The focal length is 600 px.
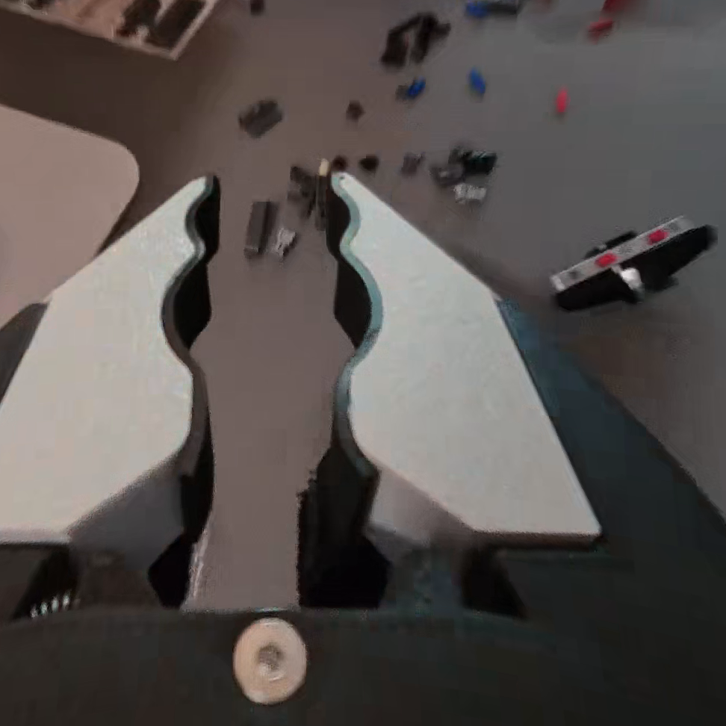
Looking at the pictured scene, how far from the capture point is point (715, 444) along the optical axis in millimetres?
307

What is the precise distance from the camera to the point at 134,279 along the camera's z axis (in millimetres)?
93

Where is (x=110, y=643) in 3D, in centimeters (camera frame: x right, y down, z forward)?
(-2.2, 2.2, 5.3)

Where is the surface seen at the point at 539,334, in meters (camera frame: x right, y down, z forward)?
(0.025, -0.006, 0.093)

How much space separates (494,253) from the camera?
326 millimetres

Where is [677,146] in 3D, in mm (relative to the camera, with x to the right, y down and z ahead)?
(184, -136, 369)

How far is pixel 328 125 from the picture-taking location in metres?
0.34

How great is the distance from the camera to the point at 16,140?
306mm

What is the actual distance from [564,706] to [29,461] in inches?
2.23

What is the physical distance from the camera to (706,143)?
0.37 metres

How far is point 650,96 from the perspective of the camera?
1.249 feet

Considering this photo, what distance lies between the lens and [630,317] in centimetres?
32.3

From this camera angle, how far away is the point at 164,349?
8.3 centimetres
